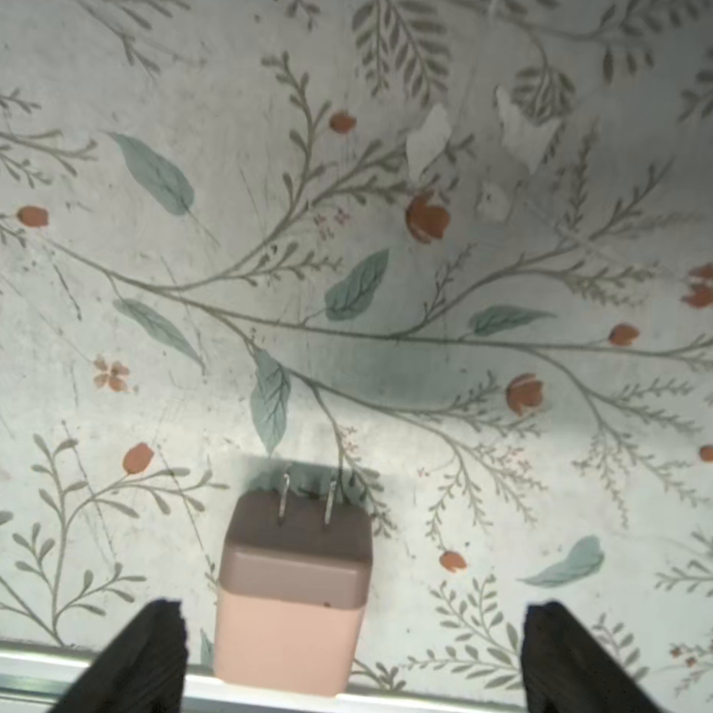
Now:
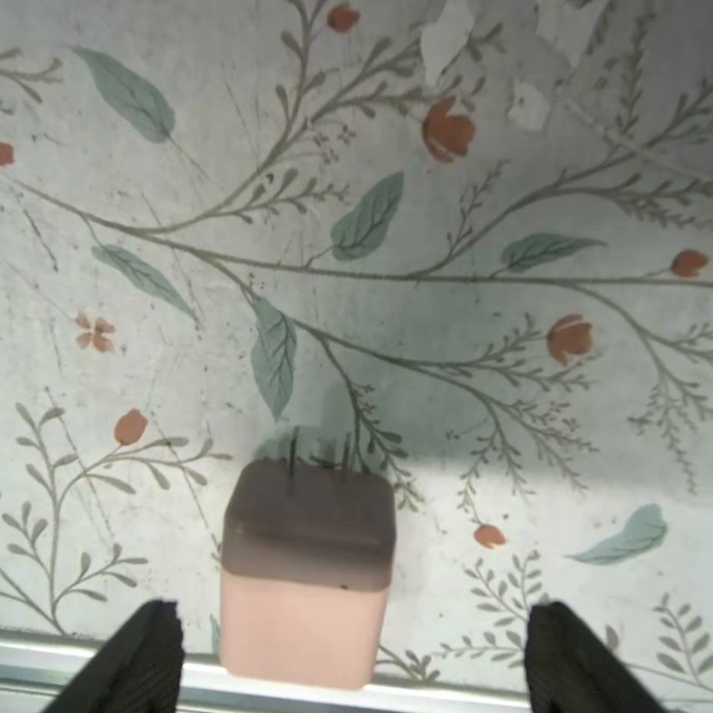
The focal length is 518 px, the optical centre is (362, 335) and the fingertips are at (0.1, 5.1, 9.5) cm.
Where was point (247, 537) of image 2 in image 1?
[243, 558]
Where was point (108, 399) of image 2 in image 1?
[119, 432]
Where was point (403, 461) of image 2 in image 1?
[380, 494]
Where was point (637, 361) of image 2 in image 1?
[580, 414]
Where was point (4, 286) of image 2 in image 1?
[31, 331]
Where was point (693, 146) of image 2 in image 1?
[627, 240]
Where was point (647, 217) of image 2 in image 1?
[589, 296]
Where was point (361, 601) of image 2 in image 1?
[341, 618]
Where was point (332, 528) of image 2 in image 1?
[318, 552]
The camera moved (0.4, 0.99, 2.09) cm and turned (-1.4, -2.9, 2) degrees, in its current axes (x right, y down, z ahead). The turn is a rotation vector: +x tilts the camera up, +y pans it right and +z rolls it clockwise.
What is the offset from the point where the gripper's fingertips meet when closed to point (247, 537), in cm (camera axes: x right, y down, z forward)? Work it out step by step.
In image 1: (243, 558)
Lens distortion: small
With the camera's turn undone = (243, 558) rotated by (1.4, 2.9, -2) degrees = (279, 545)
Parallax in x = 279 − 247 = 32 px
Pixels from centre = 279 − 362 = -83 px
Depth = (focal length × move right − pixels from centre × move ahead) ÷ parallax = (518 × 0.4 − (-83) × 2.09) ÷ 32 = (207.2 − (-173.47)) ÷ 32 = 380.67 ÷ 32 = 11.9 cm
Right of the camera ≈ -2.6 cm
Down from the camera ≈ 4.3 cm
From the fingertips = (right, down, depth) − fingertips = (-2.6, 4.3, 11.9) − (0.1, 5.1, 9.5) = (-2.7, -0.8, 2.4) cm
Between the fingers? no
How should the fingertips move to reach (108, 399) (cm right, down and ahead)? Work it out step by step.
In image 1: (119, 432)
Lens distortion: small
With the camera's turn undone = (119, 432) rotated by (1.4, 2.9, -2) degrees = (154, 425)
Parallax in x = 154 − 108 = 46 px
Pixels from centre = 154 − 362 = -208 px
Depth = (focal length × move right − pixels from centre × move ahead) ÷ parallax = (518 × 0.4 − (-208) × 2.09) ÷ 46 = (207.2 − (-434.72)) ÷ 46 = 641.92 ÷ 46 = 14.0 cm
Right of the camera = (x − centre x) × depth ÷ focal length = (108 − 362) × 14.0 ÷ 518 = -6.9 cm
Down from the camera = (y − centre y) × depth ÷ focal length = (399 − 335) × 14.0 ÷ 518 = 1.7 cm
From the fingertips = (right, down, depth) − fingertips = (-6.9, 1.7, 14.0) − (0.1, 5.1, 9.5) = (-7.0, -3.4, 4.5) cm
Between the fingers? no
